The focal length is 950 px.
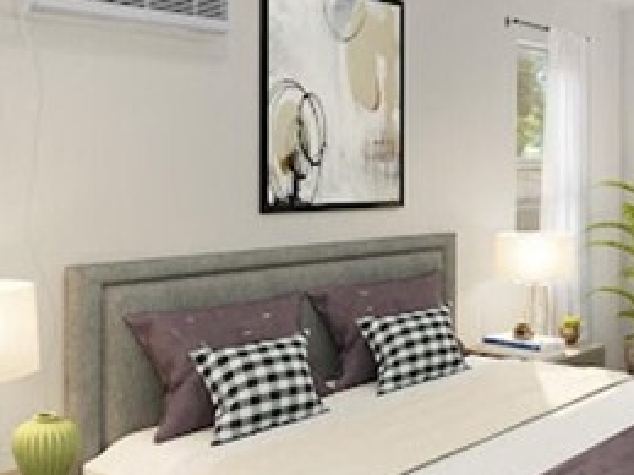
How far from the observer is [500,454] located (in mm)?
2690

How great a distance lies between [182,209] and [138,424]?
72 cm

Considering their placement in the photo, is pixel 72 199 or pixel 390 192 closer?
pixel 72 199

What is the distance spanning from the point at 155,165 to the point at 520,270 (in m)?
1.99

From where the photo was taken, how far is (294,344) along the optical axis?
10.3 ft

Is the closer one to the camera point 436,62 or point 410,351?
point 410,351

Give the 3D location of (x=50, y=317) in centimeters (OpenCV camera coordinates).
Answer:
(-79, 23, 294)

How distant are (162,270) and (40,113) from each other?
63 centimetres

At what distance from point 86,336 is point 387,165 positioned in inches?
63.5

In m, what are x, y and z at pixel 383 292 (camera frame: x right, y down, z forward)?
(0.26, 0.21, 3.71)

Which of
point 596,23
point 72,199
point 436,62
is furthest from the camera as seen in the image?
point 596,23

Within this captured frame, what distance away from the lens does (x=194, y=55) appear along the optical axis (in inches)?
129

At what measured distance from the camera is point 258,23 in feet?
11.4

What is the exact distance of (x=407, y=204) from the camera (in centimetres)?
420

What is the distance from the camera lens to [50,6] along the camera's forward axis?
276 cm

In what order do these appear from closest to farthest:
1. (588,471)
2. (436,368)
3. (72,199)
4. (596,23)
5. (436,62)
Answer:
(588,471)
(72,199)
(436,368)
(436,62)
(596,23)

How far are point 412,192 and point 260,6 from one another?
1182 mm

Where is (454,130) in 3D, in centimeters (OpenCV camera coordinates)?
(65, -51, 446)

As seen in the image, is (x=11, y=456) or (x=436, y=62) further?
(x=436, y=62)

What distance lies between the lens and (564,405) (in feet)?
10.6

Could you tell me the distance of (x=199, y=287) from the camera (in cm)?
323

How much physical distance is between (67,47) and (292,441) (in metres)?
1.36

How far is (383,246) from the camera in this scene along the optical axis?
3.96 metres
